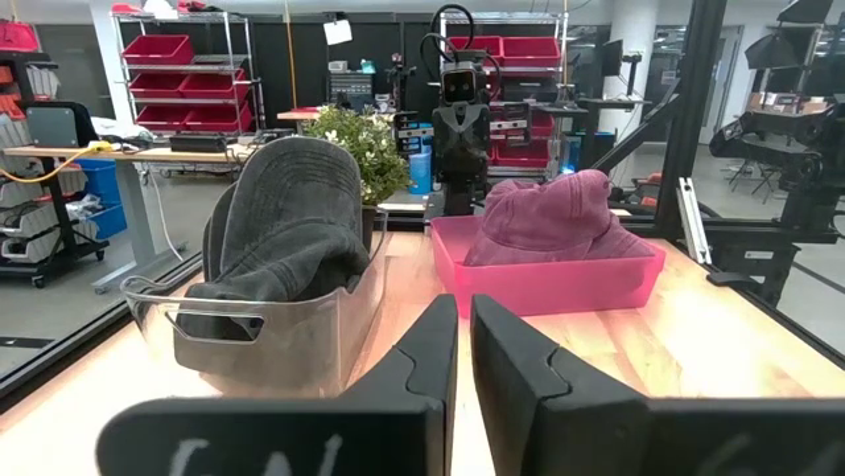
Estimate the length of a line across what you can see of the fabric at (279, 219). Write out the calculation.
Physical size: about 14.3 cm
Edge pixels: (210, 219), (359, 219)
Size in the image = 359 - 210 = 149 px
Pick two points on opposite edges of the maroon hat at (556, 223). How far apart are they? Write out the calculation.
Physical size: about 9.7 cm
Edge pixels: (554, 180), (559, 261)
Size in the image = sqrt((559 - 554)^2 + (261 - 180)^2) = 81 px
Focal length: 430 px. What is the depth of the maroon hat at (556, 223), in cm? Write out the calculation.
Distance = focal length * physical size / size in the image = 430 * 9.7 / 81 = 51.5 cm
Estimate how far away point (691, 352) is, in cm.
43.2
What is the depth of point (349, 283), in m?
0.378
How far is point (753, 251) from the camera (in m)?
0.746
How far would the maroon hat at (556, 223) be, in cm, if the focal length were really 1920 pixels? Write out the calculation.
Distance = focal length * physical size / size in the image = 1920 * 9.7 / 81 = 229.9 cm
